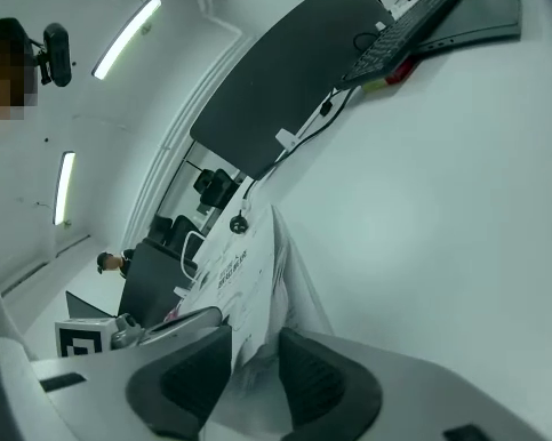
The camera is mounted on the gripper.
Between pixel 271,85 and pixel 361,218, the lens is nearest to pixel 361,218.
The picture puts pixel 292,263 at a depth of 6 in.
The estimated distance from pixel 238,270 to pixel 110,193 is 154 in.
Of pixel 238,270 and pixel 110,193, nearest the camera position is pixel 238,270.
